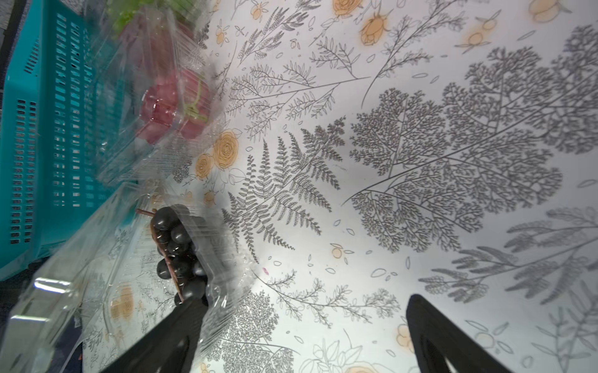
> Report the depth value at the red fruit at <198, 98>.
It's 213 mm away.
